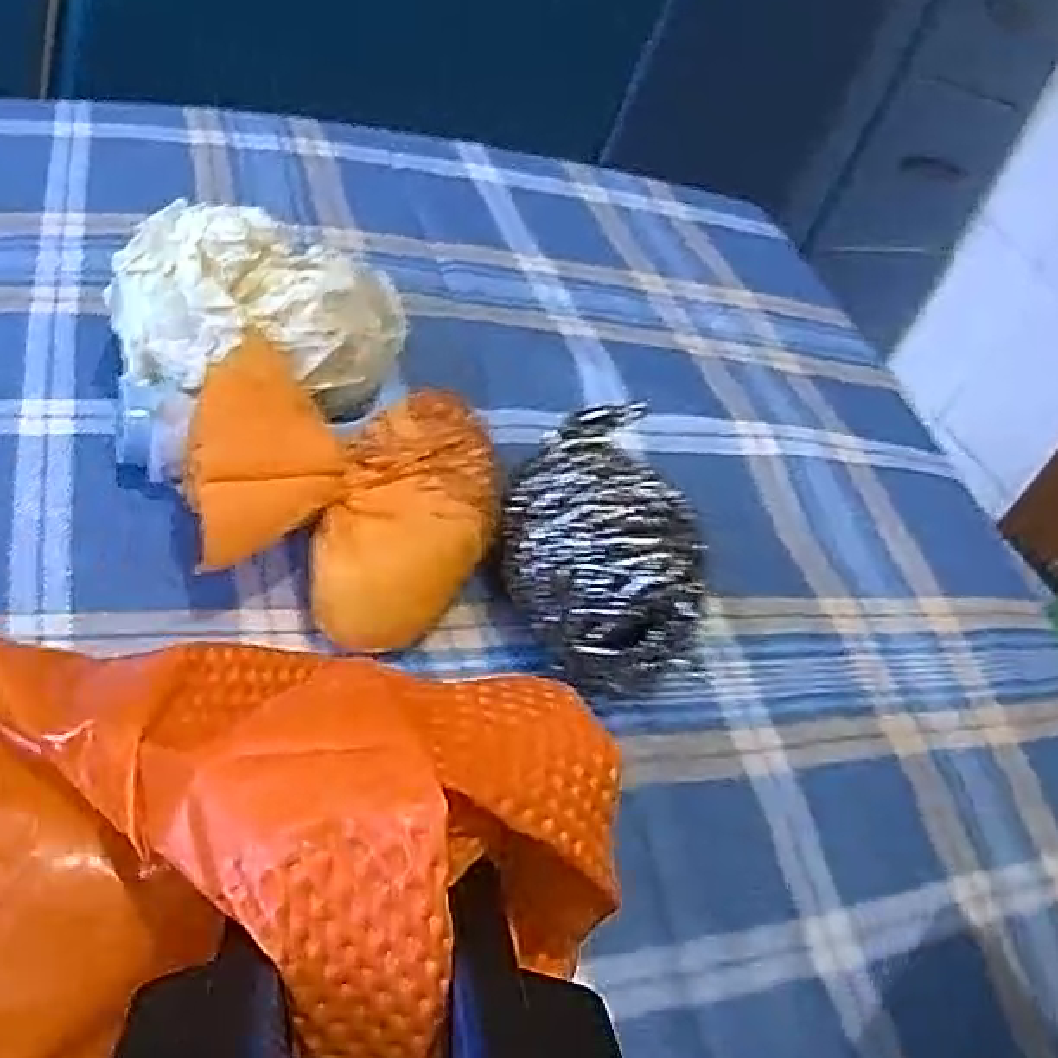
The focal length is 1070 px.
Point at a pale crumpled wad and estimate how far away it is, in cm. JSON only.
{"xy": [256, 294], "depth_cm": 23.1}
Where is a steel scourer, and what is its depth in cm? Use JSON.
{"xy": [602, 538], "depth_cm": 21.2}
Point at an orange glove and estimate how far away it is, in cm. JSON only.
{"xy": [213, 815], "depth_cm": 10.8}
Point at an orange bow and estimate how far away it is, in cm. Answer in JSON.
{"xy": [339, 497], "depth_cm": 21.8}
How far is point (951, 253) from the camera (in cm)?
127.6
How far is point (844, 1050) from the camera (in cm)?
18.6
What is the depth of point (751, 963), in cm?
19.4
